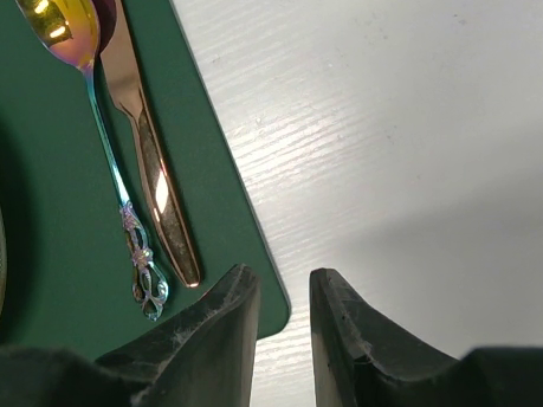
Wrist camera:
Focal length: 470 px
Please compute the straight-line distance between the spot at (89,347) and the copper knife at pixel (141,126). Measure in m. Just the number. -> 0.131
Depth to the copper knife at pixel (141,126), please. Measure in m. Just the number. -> 0.243
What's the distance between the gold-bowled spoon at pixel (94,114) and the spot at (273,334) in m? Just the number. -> 0.150
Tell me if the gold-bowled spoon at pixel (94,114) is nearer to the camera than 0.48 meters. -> yes
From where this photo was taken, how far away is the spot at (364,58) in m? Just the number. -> 0.219
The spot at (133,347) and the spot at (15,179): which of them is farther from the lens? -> spot at (15,179)
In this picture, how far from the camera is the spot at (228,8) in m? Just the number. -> 0.233
